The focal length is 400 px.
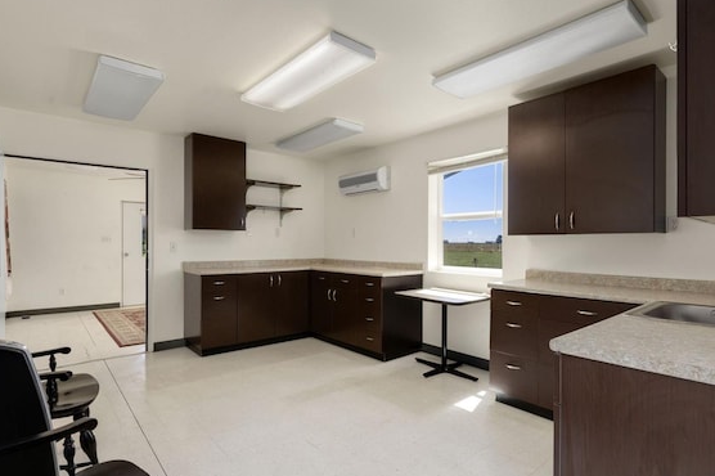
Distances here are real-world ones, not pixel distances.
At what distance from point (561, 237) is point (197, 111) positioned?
346 cm

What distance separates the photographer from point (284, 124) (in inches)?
164

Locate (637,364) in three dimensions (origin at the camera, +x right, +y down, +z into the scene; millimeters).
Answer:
(786, 356, 1067)

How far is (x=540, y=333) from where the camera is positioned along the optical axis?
2781 millimetres

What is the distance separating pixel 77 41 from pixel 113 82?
48cm

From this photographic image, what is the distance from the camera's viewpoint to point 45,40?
2507mm

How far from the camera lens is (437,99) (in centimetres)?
337

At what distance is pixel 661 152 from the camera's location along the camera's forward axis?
2.58 metres

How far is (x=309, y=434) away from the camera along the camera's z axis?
2.59 metres

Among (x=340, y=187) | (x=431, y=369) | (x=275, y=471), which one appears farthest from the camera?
(x=340, y=187)

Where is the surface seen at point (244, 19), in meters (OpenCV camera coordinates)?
(-0.61, -1.19, 2.22)

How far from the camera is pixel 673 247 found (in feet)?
8.76

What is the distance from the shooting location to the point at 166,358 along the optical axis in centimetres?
430

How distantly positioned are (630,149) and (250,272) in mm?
3811

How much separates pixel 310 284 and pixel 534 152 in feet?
10.4

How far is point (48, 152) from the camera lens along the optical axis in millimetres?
4001

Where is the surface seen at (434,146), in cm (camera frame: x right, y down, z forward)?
(86, -102, 439)

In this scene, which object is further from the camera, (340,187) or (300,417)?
(340,187)

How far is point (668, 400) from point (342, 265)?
4.64 meters

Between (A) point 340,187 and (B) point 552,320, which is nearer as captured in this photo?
(B) point 552,320

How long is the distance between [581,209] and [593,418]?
2066 mm

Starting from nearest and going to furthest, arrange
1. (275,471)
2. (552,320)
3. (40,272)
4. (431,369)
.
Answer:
(275,471)
(552,320)
(431,369)
(40,272)
